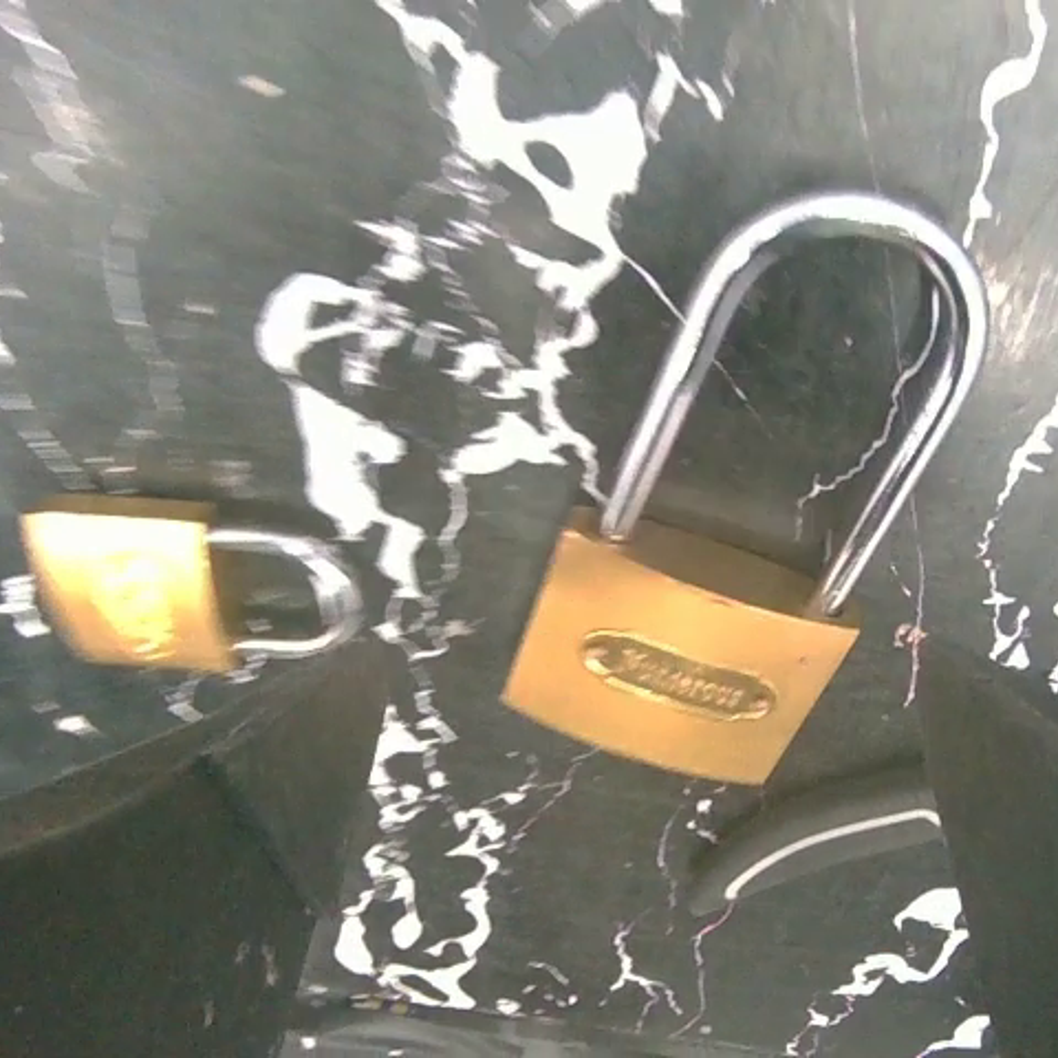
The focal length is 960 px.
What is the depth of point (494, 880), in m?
0.242
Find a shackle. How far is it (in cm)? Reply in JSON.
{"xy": [834, 214], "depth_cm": 14.2}
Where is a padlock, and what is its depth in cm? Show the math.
Location: (684, 644)
Opposite edges: (637, 425), (883, 537)
Size in pixels = sqrt((883 - 637)^2 + (537 - 425)^2) = 270 px
Real size: about 5.0 cm
Depth = focal length * real size / size in pixels = 960 * 5.0 / 270 = 17.8 cm
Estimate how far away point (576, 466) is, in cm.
17.2
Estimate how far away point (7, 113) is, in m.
0.142
